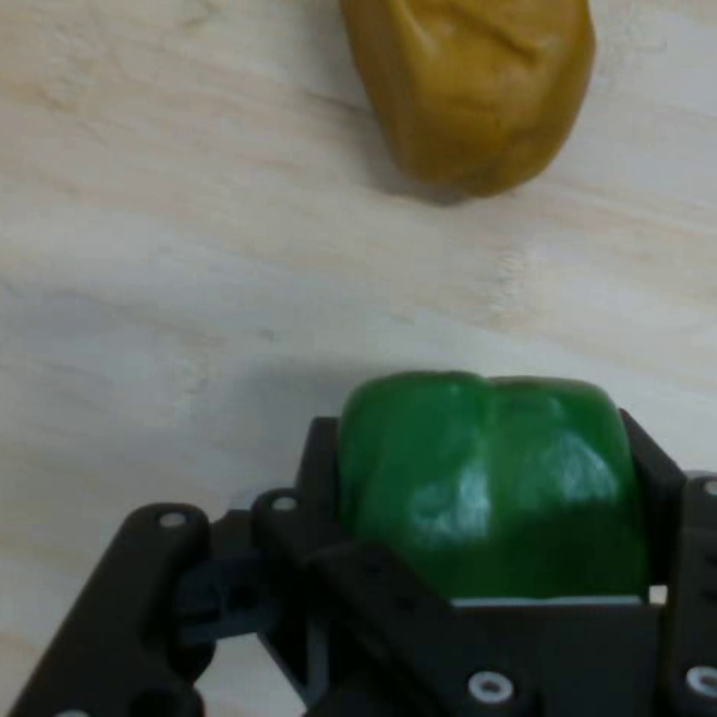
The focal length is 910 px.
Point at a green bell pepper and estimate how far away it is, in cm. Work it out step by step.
Pixel: (492, 481)
Edges: (341, 487), (636, 482)
Size in pixels = sqrt((636 - 341)^2 + (487 - 482)^2) = 295 px
Real size ≈ 5.1 cm
Distance = focal length * real size / size in pixels = 910 * 5.1 / 295 = 15.7 cm
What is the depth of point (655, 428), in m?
0.249
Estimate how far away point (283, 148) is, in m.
0.253
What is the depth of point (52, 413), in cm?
25.4
